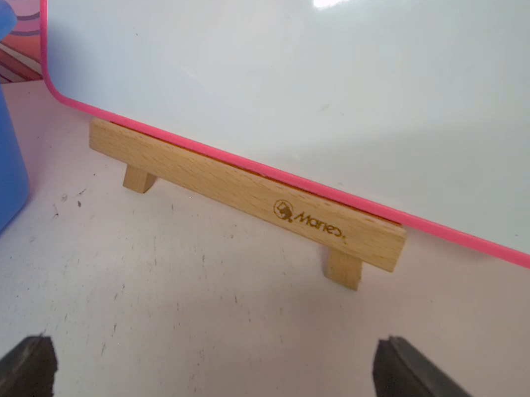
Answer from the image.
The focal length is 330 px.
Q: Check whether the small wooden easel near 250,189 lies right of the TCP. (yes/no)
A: yes
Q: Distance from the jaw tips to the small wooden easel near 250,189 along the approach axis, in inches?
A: 3.8 inches
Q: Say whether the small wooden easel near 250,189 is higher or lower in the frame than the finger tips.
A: higher
